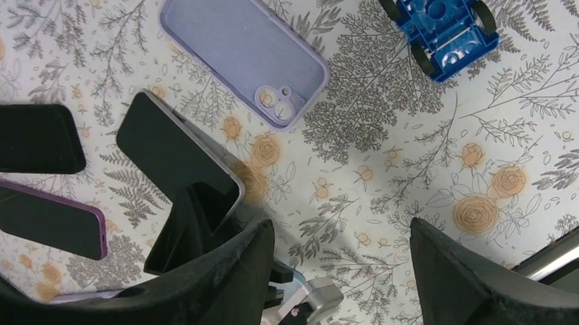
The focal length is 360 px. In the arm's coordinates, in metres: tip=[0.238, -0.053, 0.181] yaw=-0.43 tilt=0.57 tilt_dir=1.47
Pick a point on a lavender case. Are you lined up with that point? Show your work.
Lavender case: at (219, 22)
Going straight down, the gripper lands at: (384, 137)
Gap right in the image ≈ -0.145 m
Gap up in the image ≈ 0.098 m
Image right, in the arm's axes = (cos(yaw), sin(yaw)) = (cos(-0.43), sin(-0.43)) = (0.909, -0.417)
Image up, in the arm's axes = (-sin(yaw), cos(yaw)) = (0.417, 0.909)
Move = gap right × image right + gap up × image up = -0.145 × (0.909, -0.417) + 0.098 × (0.417, 0.909) = (-0.091, 0.150) m
Goal = tip + move = (0.238, -0.053) + (-0.091, 0.150) = (0.147, 0.097) m
Length of the move = √((-0.091)² + 0.150²) = 0.175 m
Lined up (within 0.02 m)? 0.175 ≥ 0.02, so no
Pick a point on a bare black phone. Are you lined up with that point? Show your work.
Bare black phone: at (35, 141)
Going straight down, the gripper lands at: (384, 137)
Gap right in the image ≈ -0.384 m
Gap up in the image ≈ -0.014 m
Image right, in the arm's axes = (cos(yaw), sin(yaw)) = (cos(-0.43), sin(-0.43)) = (0.909, -0.417)
Image up, in the arm's axes = (-sin(yaw), cos(yaw)) = (0.417, 0.909)
Move = gap right × image right + gap up × image up = -0.384 × (0.909, -0.417) + (-0.014) × (0.417, 0.909) = (-0.355, 0.147) m
Goal = tip + move = (0.238, -0.053) + (-0.355, 0.147) = (-0.117, 0.094) m
Length of the move = √((-0.355)² + 0.147²) = 0.384 m
Lined up (within 0.02 m)? 0.384 ≥ 0.02, so no
